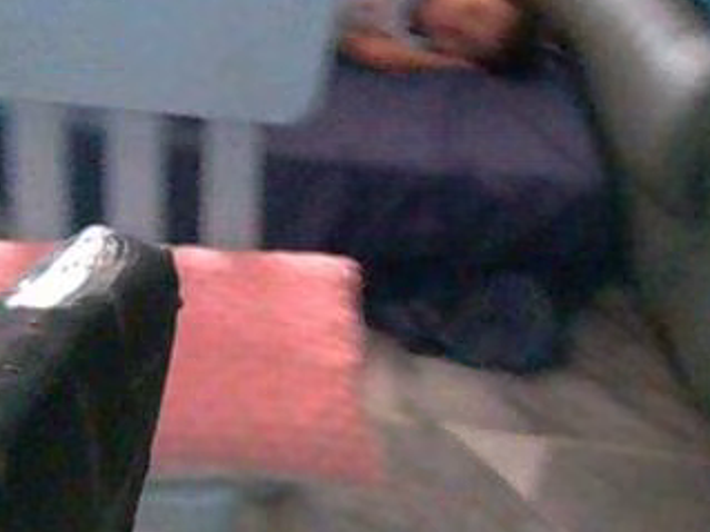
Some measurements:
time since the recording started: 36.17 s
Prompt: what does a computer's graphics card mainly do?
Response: it handles drawing the images that show up on the screen.

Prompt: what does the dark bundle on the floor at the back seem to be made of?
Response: it seems to be made of fabric.

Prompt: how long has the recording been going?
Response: 36.17 seconds

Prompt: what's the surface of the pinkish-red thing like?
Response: it looks fuzzy and a bit nubbly, like a shaggy mat.

Prompt: The spot located at (232, 352) — depth?
Response: 714 mm

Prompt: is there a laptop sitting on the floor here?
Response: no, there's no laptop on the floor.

